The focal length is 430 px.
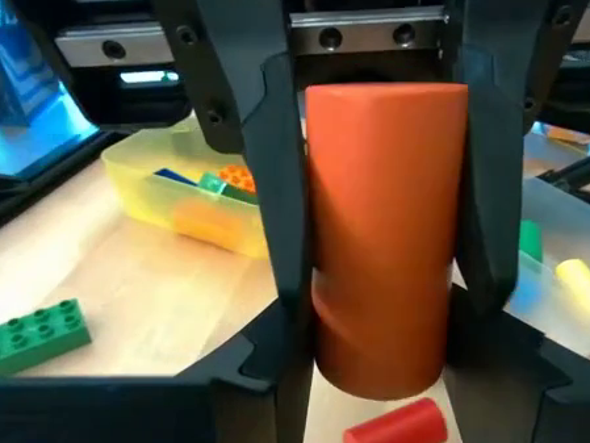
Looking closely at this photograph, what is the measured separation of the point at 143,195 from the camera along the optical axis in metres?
0.414

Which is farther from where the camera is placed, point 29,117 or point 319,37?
point 29,117

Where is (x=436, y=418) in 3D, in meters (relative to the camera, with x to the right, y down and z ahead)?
(0.087, 0.121, 0.252)

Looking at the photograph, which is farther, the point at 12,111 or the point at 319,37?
the point at 12,111

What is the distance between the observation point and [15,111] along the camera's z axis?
2522 mm

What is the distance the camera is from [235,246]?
406 mm

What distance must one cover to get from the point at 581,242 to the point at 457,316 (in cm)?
39.5

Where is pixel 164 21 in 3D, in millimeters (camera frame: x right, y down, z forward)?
(-29, -45, 98)

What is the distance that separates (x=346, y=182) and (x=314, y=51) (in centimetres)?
5.4

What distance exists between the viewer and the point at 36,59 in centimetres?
263.6

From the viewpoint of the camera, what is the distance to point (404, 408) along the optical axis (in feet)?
0.848

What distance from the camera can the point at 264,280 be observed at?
0.382 metres

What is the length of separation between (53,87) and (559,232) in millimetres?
3102

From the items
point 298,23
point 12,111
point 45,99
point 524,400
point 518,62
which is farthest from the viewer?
point 45,99

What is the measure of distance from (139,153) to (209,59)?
0.391 metres

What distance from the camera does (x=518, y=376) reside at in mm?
61

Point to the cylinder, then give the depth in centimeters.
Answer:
[380,224], 7.3 centimeters

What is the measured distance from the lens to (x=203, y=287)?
374 mm
